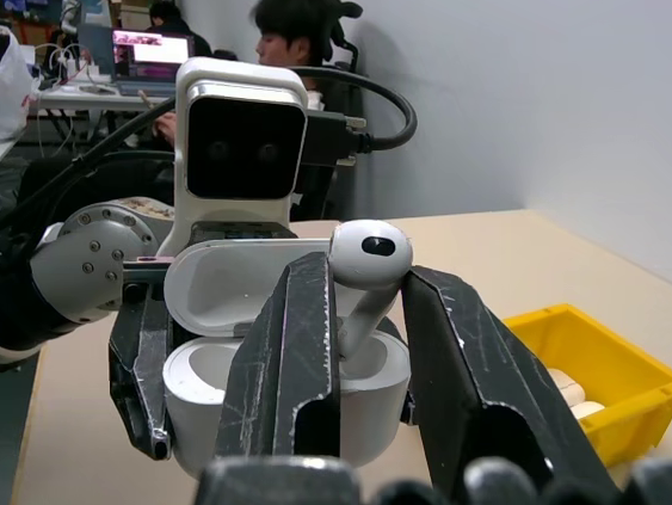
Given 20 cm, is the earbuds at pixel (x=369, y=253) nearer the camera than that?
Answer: Yes.
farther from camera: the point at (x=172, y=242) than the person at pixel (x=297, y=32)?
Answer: No.
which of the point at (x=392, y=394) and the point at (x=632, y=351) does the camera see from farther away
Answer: The point at (x=632, y=351) is further away.
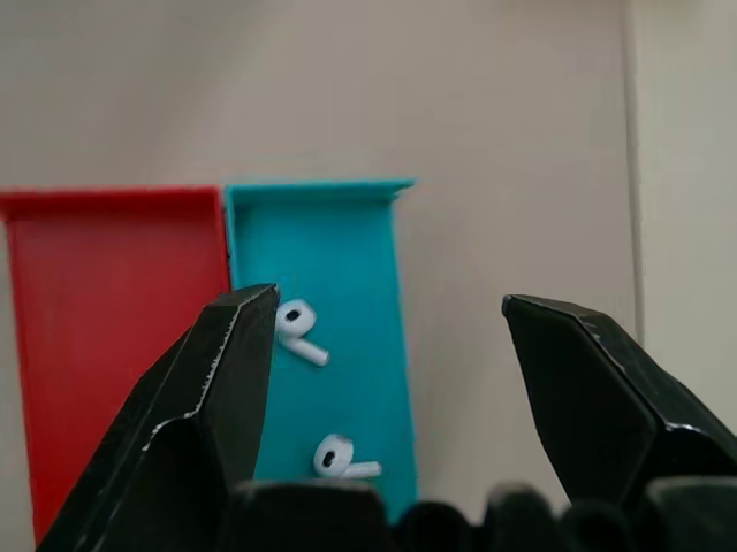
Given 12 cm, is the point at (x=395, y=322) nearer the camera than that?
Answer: No.
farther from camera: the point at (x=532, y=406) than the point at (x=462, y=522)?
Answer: Yes.
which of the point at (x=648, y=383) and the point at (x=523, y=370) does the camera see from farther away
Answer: The point at (x=523, y=370) is further away.
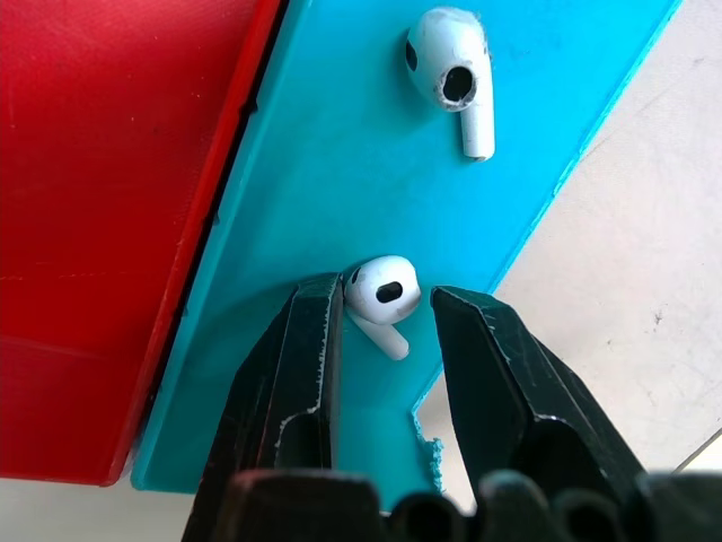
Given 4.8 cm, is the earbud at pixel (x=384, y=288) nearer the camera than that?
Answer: No.
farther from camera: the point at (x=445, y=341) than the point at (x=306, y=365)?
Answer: Yes.
